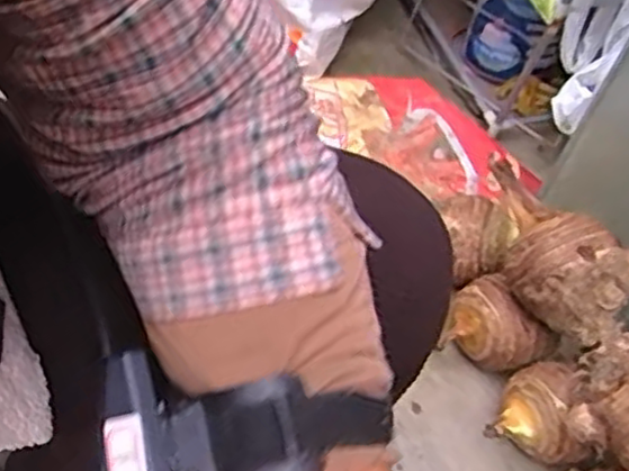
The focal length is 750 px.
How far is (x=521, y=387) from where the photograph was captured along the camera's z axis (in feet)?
2.444

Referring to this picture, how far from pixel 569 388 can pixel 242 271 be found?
52.1 centimetres

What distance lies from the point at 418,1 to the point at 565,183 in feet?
1.434

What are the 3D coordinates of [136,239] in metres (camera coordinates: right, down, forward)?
(-0.070, 0.002, 0.283)

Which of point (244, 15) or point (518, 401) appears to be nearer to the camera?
point (244, 15)

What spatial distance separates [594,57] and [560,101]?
0.077 m

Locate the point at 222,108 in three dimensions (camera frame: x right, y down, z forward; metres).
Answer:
(-0.035, -0.045, 0.269)

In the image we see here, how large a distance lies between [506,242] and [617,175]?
4.67 inches

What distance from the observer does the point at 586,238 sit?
70.2 centimetres

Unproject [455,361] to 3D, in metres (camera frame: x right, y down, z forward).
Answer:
(0.143, 0.137, 0.834)

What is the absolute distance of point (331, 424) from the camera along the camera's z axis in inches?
10.13

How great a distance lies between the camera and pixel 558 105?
3.191ft

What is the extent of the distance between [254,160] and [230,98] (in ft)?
0.077

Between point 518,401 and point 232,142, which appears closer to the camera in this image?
point 232,142

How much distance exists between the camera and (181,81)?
25.1cm

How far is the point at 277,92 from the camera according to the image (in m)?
0.280

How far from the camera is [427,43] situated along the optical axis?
1.152 meters

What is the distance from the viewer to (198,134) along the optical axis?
268mm

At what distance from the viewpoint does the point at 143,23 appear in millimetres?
233

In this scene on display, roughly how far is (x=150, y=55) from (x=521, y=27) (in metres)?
0.908
